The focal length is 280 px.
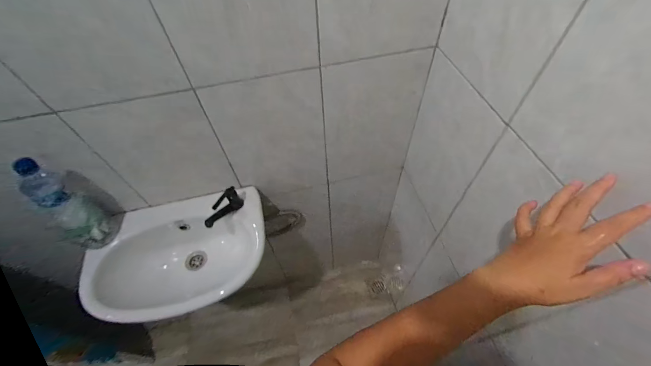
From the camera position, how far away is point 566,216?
30.5 cm

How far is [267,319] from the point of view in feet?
4.40

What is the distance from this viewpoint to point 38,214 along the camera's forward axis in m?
0.60

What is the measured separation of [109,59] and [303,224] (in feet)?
2.34

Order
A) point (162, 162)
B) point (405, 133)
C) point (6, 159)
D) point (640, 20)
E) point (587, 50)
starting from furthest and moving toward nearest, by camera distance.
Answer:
point (405, 133) → point (162, 162) → point (6, 159) → point (587, 50) → point (640, 20)

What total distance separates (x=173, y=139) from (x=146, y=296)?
44.9 centimetres

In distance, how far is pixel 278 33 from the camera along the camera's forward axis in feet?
1.70

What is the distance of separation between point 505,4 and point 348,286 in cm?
135.0

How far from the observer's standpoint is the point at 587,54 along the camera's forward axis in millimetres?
320

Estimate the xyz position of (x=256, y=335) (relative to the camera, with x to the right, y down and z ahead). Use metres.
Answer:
(-0.319, 0.707, 1.318)

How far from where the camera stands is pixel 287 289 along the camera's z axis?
1.38 meters

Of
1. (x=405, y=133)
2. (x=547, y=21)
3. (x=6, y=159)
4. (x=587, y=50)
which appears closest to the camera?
(x=587, y=50)

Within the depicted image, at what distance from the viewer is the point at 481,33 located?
1.519ft

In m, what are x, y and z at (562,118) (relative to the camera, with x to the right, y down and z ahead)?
(0.302, -0.082, 0.361)

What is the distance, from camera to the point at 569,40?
1.102ft

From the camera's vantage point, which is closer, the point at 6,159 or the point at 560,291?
the point at 560,291

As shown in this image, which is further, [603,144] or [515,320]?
[515,320]

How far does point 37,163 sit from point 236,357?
1.12m

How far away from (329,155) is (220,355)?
3.519 feet

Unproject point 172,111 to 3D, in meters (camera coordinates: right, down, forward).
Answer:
(-0.328, -0.154, 0.609)

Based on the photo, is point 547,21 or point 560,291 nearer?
point 560,291

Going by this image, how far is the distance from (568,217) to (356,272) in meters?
1.27

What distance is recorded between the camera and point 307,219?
1.04 metres
